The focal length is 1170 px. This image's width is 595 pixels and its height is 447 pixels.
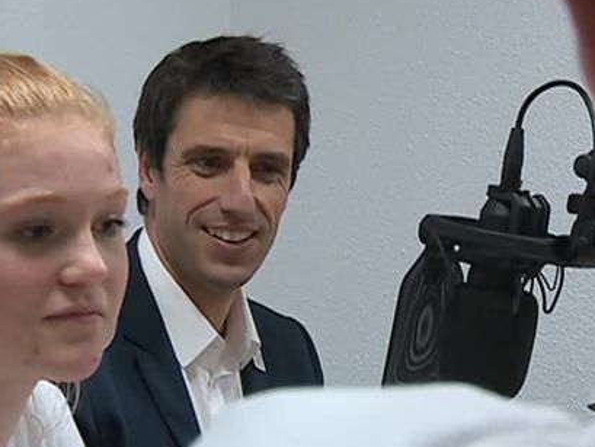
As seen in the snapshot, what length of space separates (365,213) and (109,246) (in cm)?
86

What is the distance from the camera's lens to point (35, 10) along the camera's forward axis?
1990mm

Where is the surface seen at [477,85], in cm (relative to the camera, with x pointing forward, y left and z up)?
(148, -23, 17)

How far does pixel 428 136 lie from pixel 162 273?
1.58 feet

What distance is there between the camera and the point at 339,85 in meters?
1.85

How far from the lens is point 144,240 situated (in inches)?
52.7

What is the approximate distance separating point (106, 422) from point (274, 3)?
43.9 inches

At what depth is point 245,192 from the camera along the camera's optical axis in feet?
4.38

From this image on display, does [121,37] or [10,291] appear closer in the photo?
[10,291]

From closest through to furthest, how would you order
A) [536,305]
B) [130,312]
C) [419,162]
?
1. [536,305]
2. [130,312]
3. [419,162]

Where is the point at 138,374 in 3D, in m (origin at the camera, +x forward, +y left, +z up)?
(1.19, 0.16, -0.15)

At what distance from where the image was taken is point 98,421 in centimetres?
110

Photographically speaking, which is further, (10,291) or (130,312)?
(130,312)

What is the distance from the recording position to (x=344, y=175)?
179 cm

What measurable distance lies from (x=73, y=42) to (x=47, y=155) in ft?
4.02

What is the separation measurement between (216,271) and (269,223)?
92 millimetres

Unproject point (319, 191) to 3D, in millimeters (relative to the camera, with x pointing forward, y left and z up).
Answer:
(1786, -33, 49)

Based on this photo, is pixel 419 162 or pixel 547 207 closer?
pixel 547 207

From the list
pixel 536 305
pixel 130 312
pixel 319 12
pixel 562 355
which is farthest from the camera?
pixel 319 12

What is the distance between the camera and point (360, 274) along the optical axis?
164cm

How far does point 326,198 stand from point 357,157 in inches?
3.1

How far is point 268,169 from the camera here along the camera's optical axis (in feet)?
4.51

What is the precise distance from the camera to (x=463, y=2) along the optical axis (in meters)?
1.65
